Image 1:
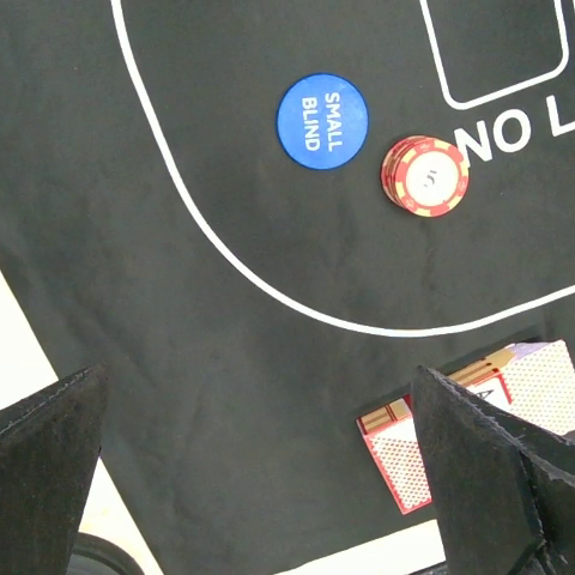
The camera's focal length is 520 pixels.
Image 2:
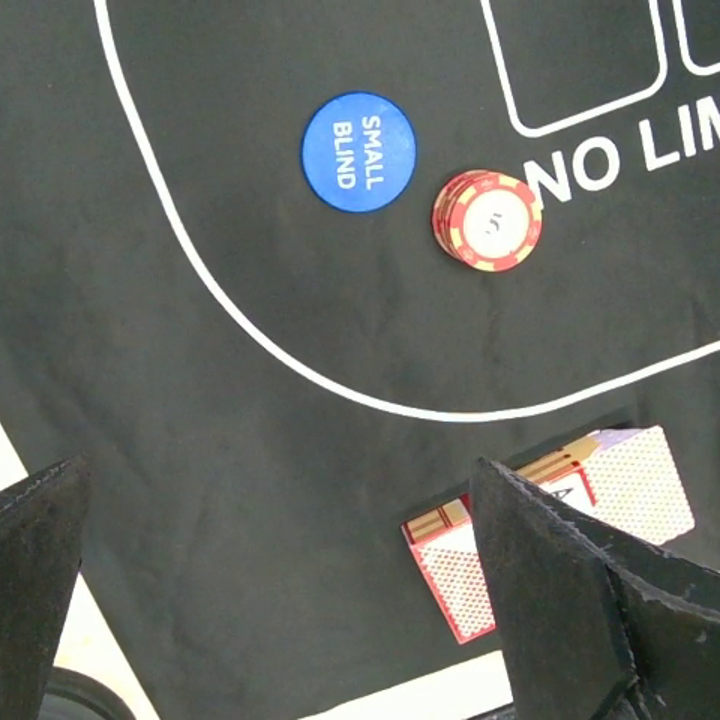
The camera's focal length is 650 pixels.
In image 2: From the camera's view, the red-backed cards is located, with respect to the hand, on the right.
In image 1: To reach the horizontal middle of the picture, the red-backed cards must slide left.
